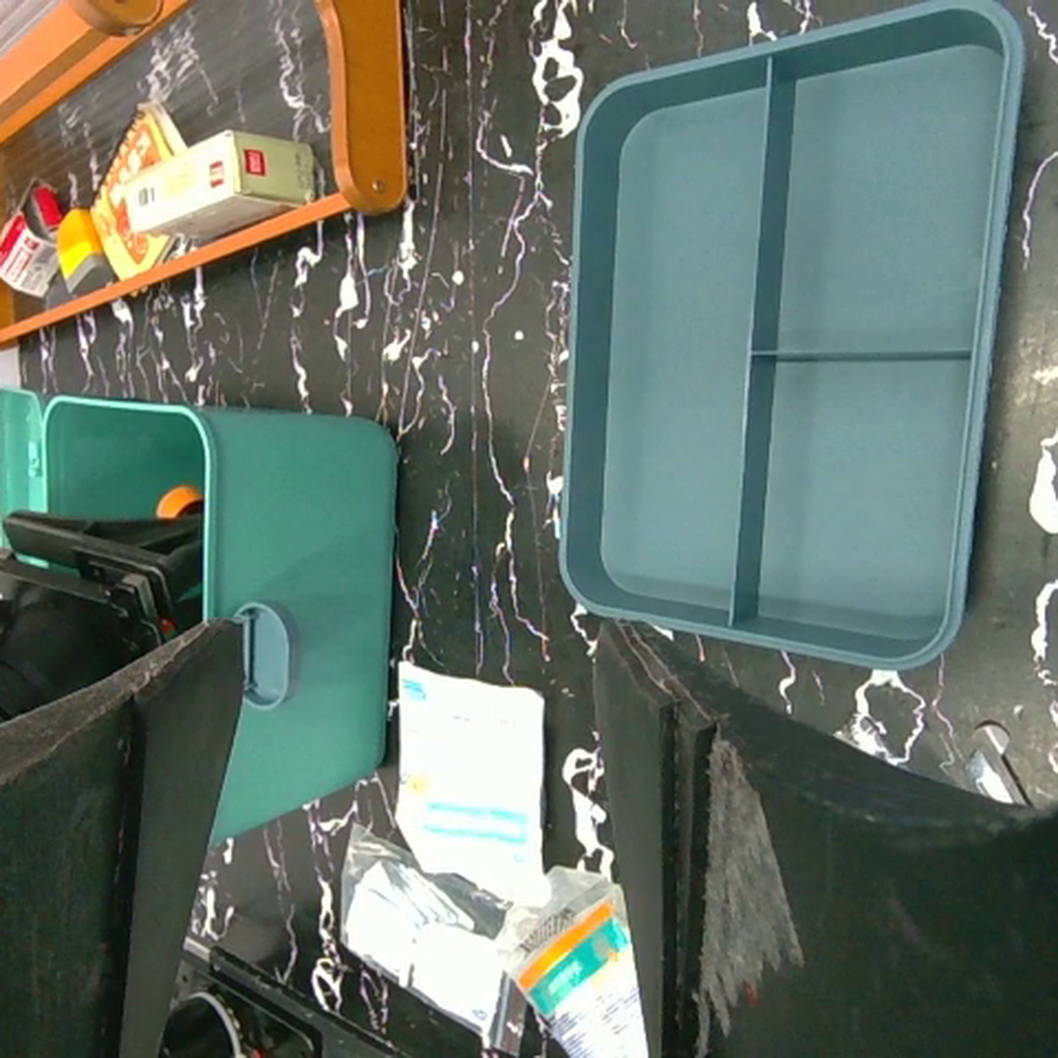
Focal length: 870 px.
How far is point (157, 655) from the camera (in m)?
0.12
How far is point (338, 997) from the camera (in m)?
0.55
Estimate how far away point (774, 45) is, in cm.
30.0
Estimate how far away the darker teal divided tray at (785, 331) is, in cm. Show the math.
Real size ≈ 15.8 cm
Edges: (572, 296), (995, 340)
Size in pixels = √((995 − 572)² + (340 − 296)²) = 425 px
Distance from the camera = focal length × real size ÷ size in pixels = 870 × 15.8 ÷ 425 = 32.3 cm
